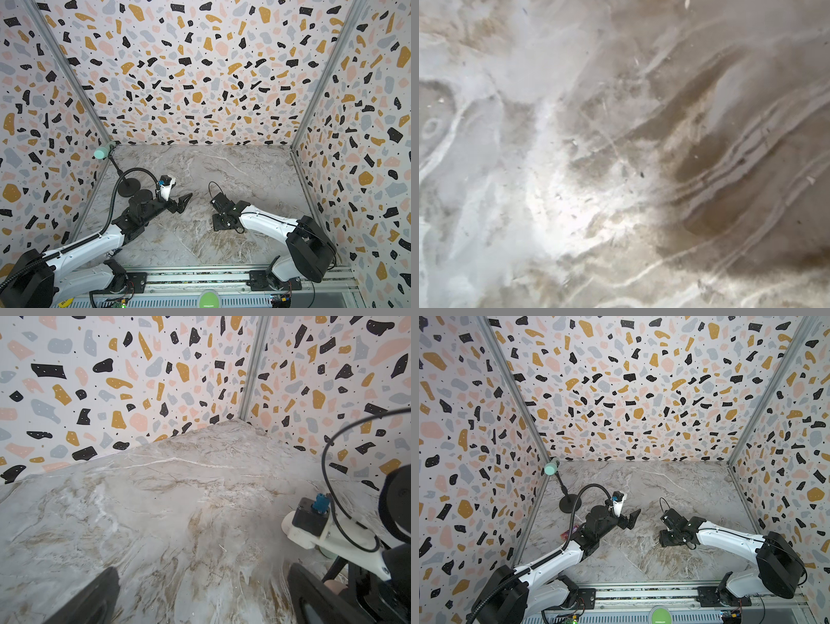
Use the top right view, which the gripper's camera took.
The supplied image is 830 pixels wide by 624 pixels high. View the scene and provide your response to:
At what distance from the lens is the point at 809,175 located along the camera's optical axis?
11.4 cm

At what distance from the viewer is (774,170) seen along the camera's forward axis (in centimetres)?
11.8

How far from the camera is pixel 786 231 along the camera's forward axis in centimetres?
12.1

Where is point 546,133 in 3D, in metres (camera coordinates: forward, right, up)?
(0.141, -0.025, 0.007)

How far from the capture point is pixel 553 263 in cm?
15.1

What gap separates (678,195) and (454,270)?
3.56 inches

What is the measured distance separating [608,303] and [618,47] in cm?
8.3

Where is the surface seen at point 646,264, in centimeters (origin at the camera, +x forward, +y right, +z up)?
(13.9, 0.9, -3.5)

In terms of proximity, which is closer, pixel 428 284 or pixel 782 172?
pixel 782 172

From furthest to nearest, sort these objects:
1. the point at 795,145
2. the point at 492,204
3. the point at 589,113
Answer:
the point at 492,204 > the point at 589,113 > the point at 795,145

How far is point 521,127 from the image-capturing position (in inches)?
5.63

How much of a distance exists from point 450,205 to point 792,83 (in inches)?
4.94

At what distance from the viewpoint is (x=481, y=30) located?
5.50 inches

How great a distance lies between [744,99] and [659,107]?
0.027 metres

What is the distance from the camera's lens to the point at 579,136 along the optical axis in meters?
0.137

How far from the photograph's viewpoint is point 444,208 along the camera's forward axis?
0.161 meters

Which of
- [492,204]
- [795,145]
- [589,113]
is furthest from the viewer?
[492,204]

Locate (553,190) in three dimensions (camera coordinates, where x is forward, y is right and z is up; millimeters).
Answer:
(145, -23, -11)

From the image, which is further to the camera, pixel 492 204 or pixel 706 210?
pixel 492 204

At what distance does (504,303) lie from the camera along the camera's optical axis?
16.2 cm

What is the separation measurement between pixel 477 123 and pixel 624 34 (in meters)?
0.060

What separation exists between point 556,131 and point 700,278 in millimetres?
66

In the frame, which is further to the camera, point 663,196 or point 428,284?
point 428,284
